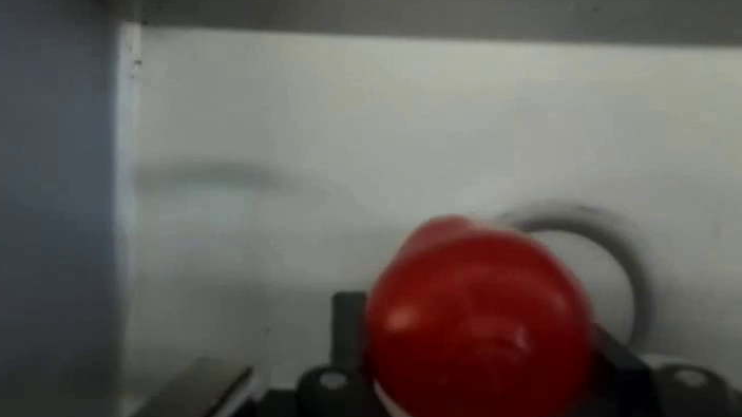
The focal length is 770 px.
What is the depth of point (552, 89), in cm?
16.6
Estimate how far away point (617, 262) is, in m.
0.17
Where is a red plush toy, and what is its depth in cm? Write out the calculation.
Position in the image: (476, 320)
Edges: (394, 259), (566, 409)
Apparent size = sqrt((566 - 394)^2 + (409 - 259)^2) = 228 px
Actual size ≈ 4.0 cm
Depth = focal length * actual size / apparent size = 770 * 4.0 / 228 = 13.5 cm
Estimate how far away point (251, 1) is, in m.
0.18
